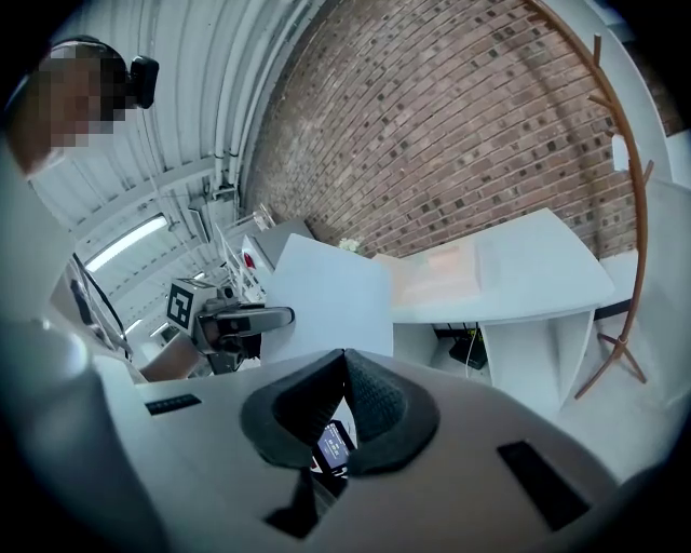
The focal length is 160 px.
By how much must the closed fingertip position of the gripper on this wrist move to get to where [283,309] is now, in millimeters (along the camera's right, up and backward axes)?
(-80, 0, -111)

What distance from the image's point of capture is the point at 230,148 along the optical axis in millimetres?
1289

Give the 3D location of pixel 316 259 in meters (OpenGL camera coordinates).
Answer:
(-0.045, 0.018, -0.252)

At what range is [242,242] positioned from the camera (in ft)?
5.35

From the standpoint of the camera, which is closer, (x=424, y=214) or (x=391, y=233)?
(x=424, y=214)

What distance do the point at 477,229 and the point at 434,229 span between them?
23.9cm

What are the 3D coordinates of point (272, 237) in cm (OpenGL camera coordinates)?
(-61.4, 28.8, -129.3)

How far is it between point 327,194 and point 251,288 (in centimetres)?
174.9

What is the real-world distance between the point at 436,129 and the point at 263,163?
5.768 feet

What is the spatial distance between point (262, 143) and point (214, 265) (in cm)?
438.5

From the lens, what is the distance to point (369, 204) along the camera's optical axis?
105.3 centimetres

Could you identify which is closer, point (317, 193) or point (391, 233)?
point (391, 233)

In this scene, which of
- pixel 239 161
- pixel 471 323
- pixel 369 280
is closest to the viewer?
pixel 369 280

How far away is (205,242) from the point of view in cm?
284.4

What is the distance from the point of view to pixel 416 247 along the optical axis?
1003 mm

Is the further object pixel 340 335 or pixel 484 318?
pixel 484 318

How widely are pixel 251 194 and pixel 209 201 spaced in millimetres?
642

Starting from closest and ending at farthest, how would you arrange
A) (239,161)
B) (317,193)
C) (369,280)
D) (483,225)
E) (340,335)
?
(340,335) < (369,280) < (483,225) < (317,193) < (239,161)

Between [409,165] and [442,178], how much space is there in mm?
187

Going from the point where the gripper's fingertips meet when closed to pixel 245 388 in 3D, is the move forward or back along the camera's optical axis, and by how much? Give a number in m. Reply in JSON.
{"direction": "back", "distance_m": 0.058}

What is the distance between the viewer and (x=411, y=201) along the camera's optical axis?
0.87 meters

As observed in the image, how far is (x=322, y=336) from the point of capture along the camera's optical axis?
0.749ft

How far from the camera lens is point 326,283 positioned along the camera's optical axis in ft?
0.80

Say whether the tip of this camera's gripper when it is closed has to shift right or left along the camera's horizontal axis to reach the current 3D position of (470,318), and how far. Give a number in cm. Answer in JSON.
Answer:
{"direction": "right", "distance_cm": 31.8}

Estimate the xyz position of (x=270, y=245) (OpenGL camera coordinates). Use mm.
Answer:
(-617, 210, -1264)

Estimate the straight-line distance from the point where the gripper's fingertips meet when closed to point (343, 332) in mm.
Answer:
136

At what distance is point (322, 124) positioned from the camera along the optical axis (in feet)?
2.98
